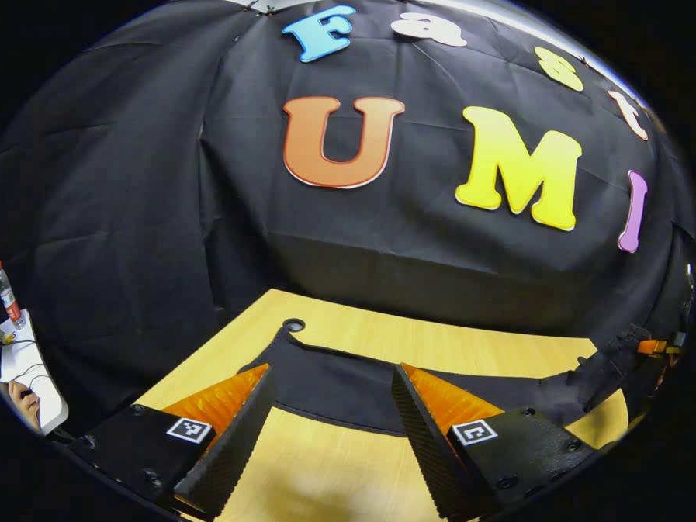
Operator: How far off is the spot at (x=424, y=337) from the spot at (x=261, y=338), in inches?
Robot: 13.8 in.
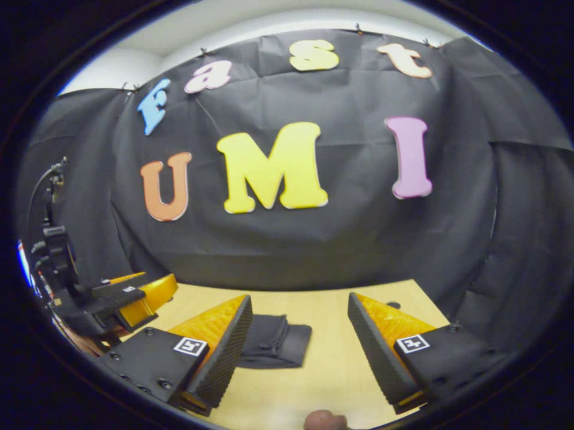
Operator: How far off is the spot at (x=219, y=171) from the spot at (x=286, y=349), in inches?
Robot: 25.0 in.
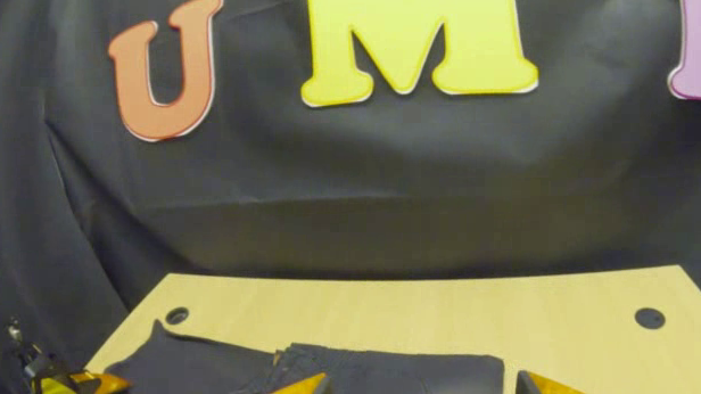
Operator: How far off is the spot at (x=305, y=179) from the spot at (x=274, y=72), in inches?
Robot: 8.0 in.
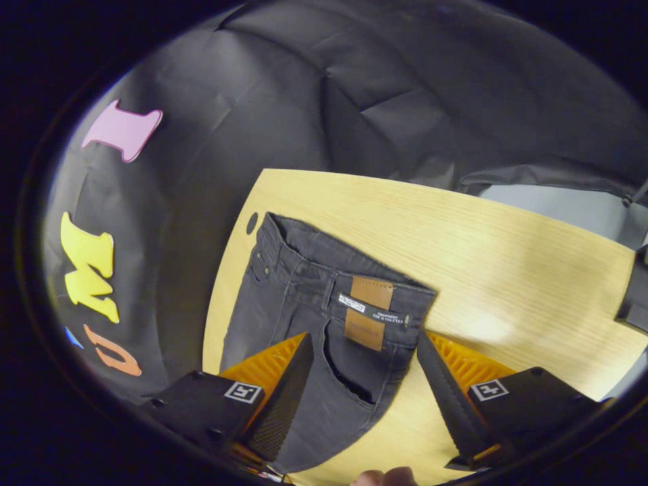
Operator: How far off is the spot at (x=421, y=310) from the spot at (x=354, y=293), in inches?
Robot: 2.6 in.
